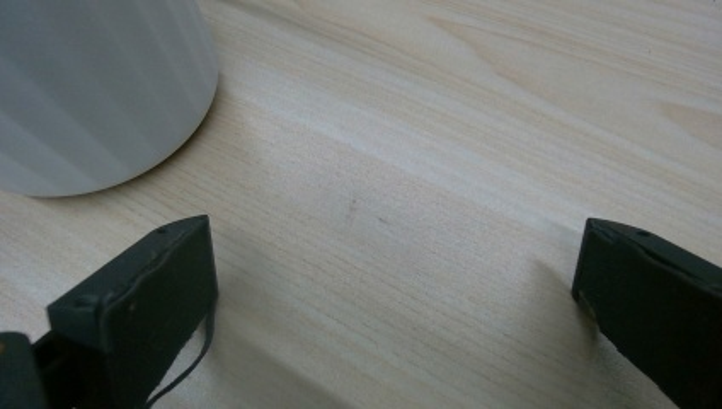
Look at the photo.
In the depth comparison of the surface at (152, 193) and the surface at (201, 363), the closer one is the surface at (201, 363).
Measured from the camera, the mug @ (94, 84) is 8.4cm away.
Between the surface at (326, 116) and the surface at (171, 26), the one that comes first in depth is the surface at (171, 26).
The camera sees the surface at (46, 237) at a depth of 10.7cm.
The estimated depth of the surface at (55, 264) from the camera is 10.3cm.
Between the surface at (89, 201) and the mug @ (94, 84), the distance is 4.4cm.
